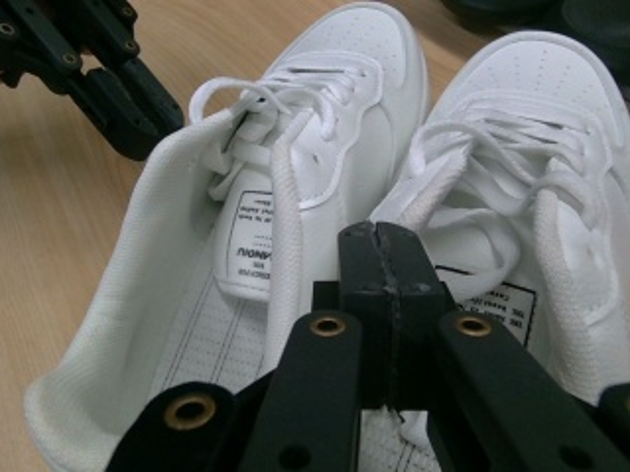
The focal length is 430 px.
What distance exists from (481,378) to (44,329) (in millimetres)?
249

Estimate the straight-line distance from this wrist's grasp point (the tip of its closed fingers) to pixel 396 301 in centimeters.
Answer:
3.4

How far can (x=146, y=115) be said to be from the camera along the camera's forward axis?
21.4 cm

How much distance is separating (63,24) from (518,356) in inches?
10.22

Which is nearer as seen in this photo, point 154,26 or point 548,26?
point 548,26

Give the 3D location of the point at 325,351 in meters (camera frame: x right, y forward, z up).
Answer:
(0.002, 0.066, -0.018)

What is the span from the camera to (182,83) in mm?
331

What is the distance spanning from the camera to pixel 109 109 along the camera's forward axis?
7.94 inches

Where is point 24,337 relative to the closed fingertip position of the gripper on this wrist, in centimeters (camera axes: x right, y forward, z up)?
(-17.2, 12.8, -4.9)

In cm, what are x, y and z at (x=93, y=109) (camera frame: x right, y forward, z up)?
(-10.2, 20.3, 5.9)

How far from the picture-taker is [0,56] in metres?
0.187

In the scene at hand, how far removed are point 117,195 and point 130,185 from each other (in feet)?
0.034

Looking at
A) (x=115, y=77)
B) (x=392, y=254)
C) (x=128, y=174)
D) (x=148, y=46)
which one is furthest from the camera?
(x=148, y=46)

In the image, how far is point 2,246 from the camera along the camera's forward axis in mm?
278

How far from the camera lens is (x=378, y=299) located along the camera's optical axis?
79mm

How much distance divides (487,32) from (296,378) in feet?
1.035

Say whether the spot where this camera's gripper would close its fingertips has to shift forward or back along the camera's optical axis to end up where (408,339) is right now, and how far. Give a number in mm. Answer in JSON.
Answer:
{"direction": "back", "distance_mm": 34}

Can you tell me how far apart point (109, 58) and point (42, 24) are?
0.112 ft

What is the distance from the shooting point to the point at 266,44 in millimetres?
339

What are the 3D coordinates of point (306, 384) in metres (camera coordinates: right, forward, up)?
(-0.001, 0.059, -0.020)

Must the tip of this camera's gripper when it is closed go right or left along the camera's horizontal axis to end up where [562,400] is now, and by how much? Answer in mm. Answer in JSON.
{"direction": "right", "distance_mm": 17}

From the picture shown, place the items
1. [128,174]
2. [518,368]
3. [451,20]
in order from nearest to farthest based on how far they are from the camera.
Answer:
[518,368] → [128,174] → [451,20]

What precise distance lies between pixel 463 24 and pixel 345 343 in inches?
12.32

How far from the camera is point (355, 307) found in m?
0.079

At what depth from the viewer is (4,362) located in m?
0.234

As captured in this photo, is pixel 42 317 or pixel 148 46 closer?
pixel 42 317

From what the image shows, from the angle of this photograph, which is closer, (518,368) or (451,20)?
(518,368)
